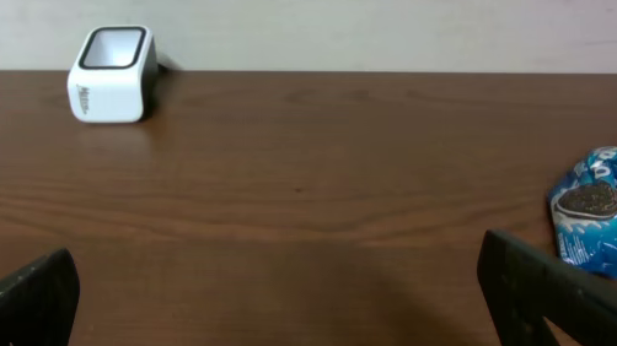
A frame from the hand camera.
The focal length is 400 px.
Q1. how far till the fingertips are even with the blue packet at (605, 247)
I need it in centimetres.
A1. 14.8 cm

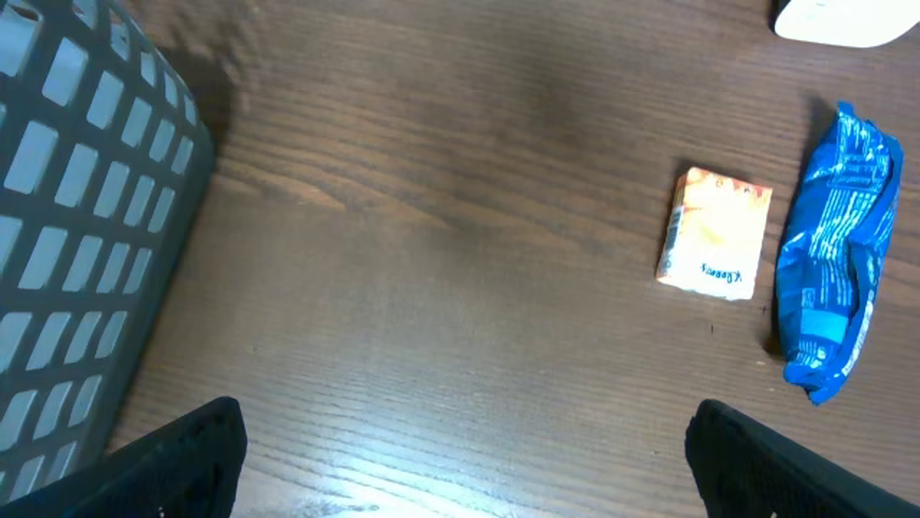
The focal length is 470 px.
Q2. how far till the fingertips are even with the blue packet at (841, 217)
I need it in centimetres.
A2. 21.2 cm

